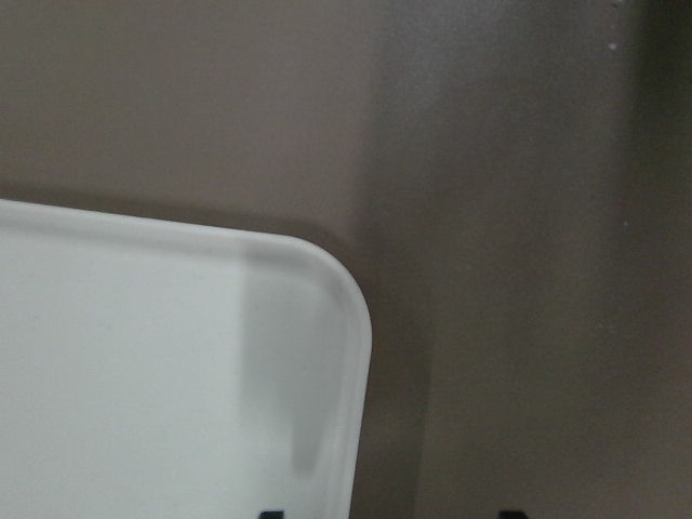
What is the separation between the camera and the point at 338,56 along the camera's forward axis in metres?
0.191

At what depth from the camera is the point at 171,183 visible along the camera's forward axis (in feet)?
0.652

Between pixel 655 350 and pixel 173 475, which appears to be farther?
pixel 173 475

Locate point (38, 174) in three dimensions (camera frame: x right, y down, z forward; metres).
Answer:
(-0.129, -0.035, 0.208)

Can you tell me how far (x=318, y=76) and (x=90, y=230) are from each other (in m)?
0.110

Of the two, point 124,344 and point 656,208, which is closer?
point 656,208

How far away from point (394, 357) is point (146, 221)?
10.9 centimetres

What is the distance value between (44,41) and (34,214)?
0.074 meters

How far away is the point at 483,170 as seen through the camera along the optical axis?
0.594 feet

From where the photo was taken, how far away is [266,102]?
0.195 meters

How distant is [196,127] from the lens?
0.198 meters

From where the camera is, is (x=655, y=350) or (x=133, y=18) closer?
(x=655, y=350)

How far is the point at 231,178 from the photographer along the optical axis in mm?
195

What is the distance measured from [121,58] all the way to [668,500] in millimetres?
261

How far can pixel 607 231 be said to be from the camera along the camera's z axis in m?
0.174

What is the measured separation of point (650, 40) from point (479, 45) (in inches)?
2.30

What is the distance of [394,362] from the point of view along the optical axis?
0.182 m

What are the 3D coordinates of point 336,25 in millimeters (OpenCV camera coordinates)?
(-4, -89, 192)

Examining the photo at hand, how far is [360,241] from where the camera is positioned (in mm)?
186

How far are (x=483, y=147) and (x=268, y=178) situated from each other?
0.081 metres

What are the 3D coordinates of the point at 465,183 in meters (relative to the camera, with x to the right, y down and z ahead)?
(0.043, -0.027, 0.182)
